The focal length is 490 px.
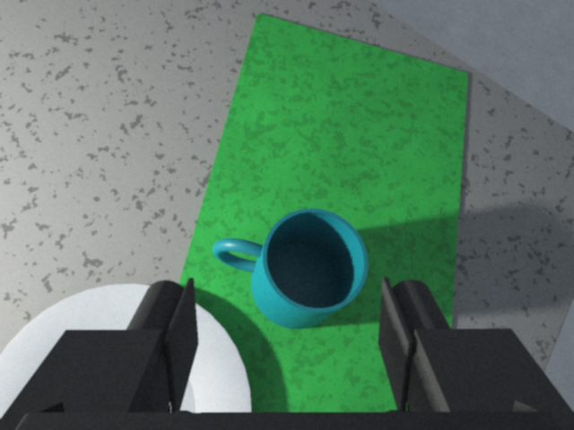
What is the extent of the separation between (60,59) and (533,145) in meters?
0.497

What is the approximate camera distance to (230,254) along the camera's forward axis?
403 mm

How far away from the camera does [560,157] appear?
0.540 metres

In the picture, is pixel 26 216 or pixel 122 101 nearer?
pixel 26 216

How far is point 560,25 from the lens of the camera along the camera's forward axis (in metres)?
1.805

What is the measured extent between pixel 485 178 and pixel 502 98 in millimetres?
109

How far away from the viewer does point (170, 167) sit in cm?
45.7

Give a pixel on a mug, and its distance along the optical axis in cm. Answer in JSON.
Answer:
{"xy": [301, 267], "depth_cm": 43.7}

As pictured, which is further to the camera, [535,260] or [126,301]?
[535,260]

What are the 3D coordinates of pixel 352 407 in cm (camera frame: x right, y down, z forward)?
(5.4, 15.8, 40.6)

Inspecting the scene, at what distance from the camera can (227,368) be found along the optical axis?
0.387 m

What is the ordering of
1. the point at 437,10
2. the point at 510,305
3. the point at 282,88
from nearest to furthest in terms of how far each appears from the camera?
the point at 510,305 < the point at 282,88 < the point at 437,10

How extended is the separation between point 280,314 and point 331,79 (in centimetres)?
26.5

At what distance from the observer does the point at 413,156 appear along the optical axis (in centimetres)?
50.5

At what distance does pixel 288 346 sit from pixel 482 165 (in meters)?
0.281

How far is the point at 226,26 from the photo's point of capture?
20.73 inches

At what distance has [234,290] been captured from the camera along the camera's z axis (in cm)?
42.4

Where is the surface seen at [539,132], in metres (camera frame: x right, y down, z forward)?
(0.280, -0.092, 0.548)
